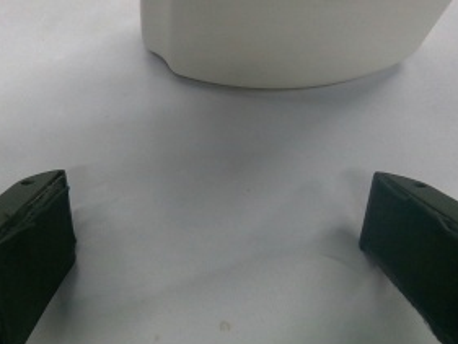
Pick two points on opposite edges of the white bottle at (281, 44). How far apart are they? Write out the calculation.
Actual size ≈ 9.7 cm
Edges: (145, 44), (421, 44)
Size in pixels = 421 - 145 = 276 px
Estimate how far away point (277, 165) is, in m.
0.114
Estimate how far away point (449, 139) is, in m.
0.119
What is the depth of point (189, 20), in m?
0.103
